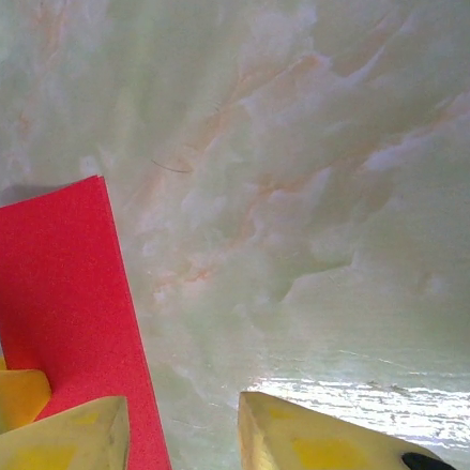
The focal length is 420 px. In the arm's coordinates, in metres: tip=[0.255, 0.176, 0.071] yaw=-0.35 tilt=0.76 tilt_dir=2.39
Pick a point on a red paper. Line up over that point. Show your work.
Red paper: at (49, 247)
Going straight down, the gripper lands at: (299, 338)
Gap right in the image ≈ -0.130 m
Gap up in the image ≈ 0.021 m
Image right, in the arm's axes = (cos(yaw), sin(yaw)) = (cos(-0.35), sin(-0.35)) = (0.939, -0.343)
Image up, in the arm's axes = (-sin(yaw), cos(yaw)) = (0.343, 0.939)
Move = gap right × image right + gap up × image up = -0.130 × (0.939, -0.343) + 0.021 × (0.343, 0.939) = (-0.115, 0.064) m
Goal = tip + move = (0.255, 0.176) + (-0.115, 0.064) = (0.140, 0.240) m
Length of the move = √((-0.115)² + 0.064²) = 0.132 m
Lined up before the move (within 0.02 m)? 0.132 ≥ 0.02, so no
